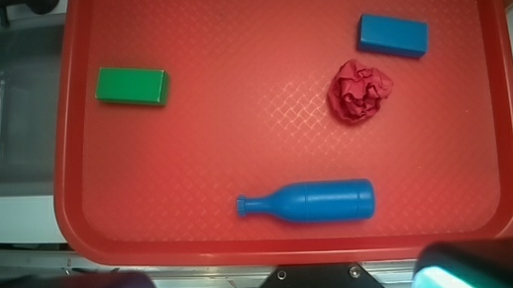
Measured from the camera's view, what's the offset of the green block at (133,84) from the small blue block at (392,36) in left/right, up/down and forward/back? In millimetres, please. Left by 228 mm / down by 45 mm / back by 8 mm
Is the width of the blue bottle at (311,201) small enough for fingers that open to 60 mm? Yep
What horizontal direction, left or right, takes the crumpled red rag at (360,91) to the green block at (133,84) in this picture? Left
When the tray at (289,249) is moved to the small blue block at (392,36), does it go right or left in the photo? Right
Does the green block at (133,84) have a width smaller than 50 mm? Yep
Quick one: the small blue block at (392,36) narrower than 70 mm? Yep
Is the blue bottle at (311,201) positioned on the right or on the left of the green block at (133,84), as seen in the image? Right
